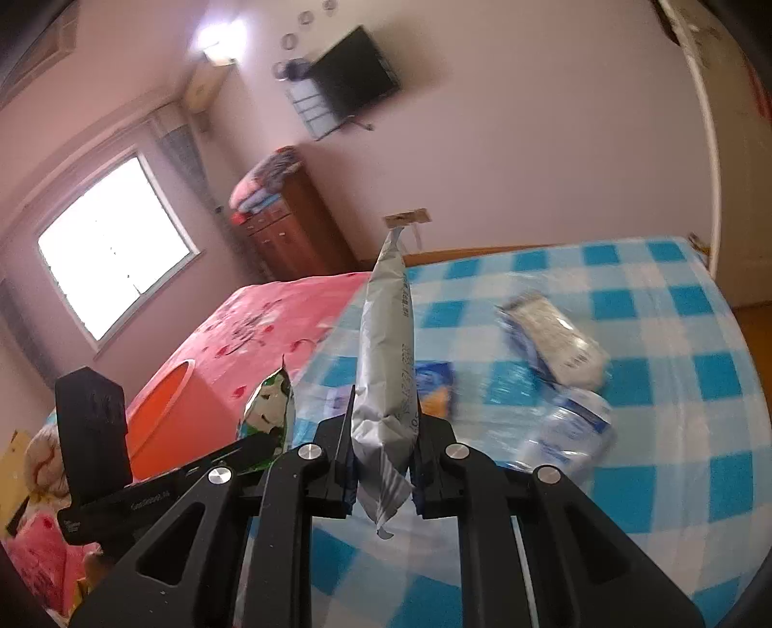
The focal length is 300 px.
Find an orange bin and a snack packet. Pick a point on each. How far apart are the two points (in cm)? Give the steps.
Orange bin: at (183, 421), depth: about 28.2 cm
Snack packet: at (384, 419), depth: about 8.2 cm
Difference in the image plane: about 26.5 cm
Depth difference = 28.2 - 8.2 = 20.0 cm
Distance = sqrt(difference in the image plane^2 + depth difference^2) = sqrt(26.5^2 + 20.0^2) = 33.2 cm
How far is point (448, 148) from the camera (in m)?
1.312
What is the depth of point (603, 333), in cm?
25.9
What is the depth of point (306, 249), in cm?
214.1
